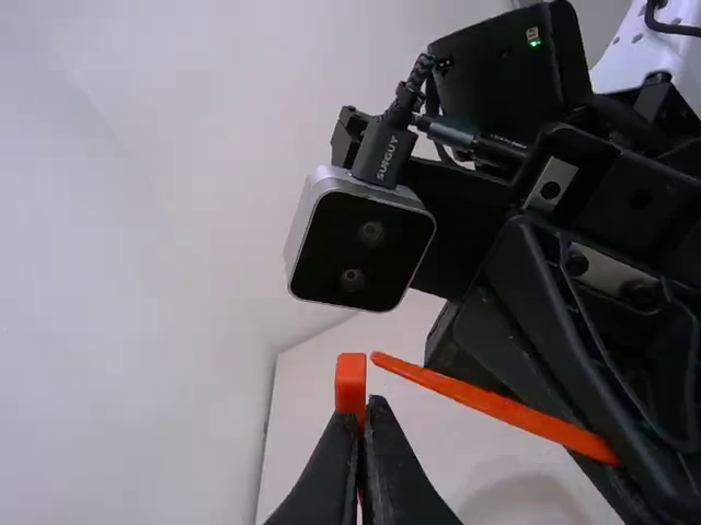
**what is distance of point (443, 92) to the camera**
roughly 199 mm

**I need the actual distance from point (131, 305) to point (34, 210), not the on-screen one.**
roughly 176 mm

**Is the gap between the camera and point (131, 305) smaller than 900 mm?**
yep

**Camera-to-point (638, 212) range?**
roughly 131 mm

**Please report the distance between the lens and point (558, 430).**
roughly 91 mm

